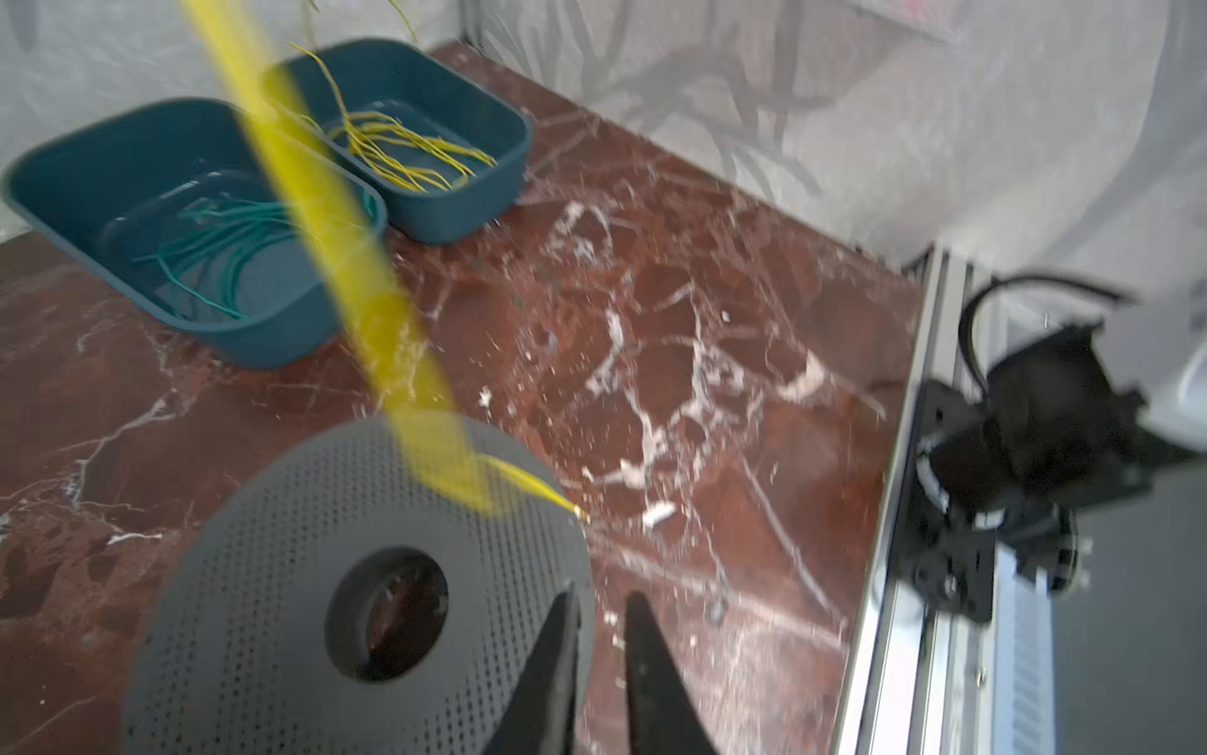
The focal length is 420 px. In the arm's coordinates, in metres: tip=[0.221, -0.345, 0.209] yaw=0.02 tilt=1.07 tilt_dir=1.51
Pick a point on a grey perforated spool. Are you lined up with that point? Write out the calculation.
Grey perforated spool: pixel (274, 523)
Going straight down, the gripper lands at: (551, 663)
Offset right in the picture ≈ -0.147 m
Offset up in the picture ≈ 0.055 m
Picture right, in the arm's axes = (cos(yaw), sin(yaw)) = (cos(0.02), sin(0.02)) = (1.000, 0.020)
Picture up, in the arm's axes = (-sin(yaw), cos(yaw)) = (-0.020, 1.000)
Move = offset right * picture right + offset up * picture up = -0.147 * (1.000, 0.020) + 0.055 * (-0.020, 1.000) = (-0.148, 0.052) m
Goal = tip + move = (0.221, -0.345) + (-0.148, 0.052) = (0.073, -0.293) m
Distance to move = sqrt((-0.148)^2 + 0.052^2) = 0.157 m
Lined up (within 0.02 m)? 0.157 >= 0.02, so no
